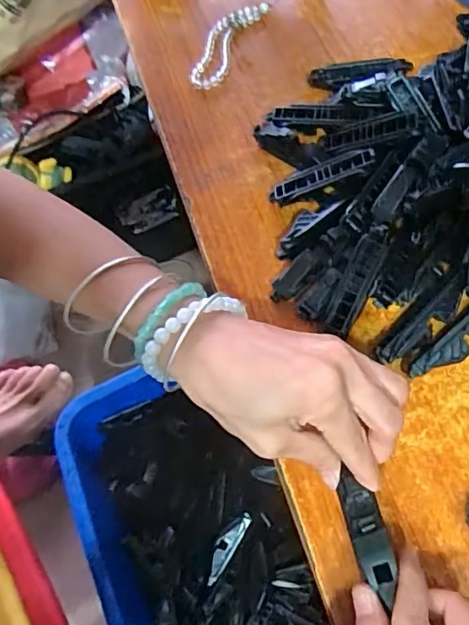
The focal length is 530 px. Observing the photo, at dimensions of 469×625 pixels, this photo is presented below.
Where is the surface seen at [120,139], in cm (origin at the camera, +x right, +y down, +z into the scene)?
(-16.7, -26.6, 79.6)

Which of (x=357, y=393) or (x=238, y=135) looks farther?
(x=238, y=135)

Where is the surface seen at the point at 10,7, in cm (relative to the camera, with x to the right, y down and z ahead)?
(-29.2, -40.6, 69.7)

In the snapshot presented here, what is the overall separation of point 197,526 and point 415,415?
41.3cm

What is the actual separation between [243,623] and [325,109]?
1.816 feet

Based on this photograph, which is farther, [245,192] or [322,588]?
[245,192]

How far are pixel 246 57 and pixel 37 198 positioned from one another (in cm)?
22.9

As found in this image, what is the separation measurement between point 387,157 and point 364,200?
33mm

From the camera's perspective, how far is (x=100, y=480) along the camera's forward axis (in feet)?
2.206

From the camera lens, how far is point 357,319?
1.098 feet

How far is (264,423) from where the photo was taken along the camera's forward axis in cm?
25.4

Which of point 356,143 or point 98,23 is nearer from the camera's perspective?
point 356,143

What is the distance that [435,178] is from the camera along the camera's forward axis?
0.308m

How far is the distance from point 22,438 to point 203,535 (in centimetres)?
23.3

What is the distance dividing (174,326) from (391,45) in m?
0.319

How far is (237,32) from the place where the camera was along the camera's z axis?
1.453 ft

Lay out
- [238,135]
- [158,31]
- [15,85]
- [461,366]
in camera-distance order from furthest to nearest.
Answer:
[15,85] > [158,31] > [238,135] > [461,366]

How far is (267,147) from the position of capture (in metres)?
0.390

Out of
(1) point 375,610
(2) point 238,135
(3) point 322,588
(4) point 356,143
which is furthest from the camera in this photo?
(2) point 238,135

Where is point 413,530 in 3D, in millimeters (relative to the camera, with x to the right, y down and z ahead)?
(98, 116, 286)

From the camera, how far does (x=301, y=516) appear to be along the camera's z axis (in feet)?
0.973

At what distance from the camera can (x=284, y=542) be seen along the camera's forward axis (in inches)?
25.23

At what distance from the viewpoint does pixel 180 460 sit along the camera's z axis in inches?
26.95
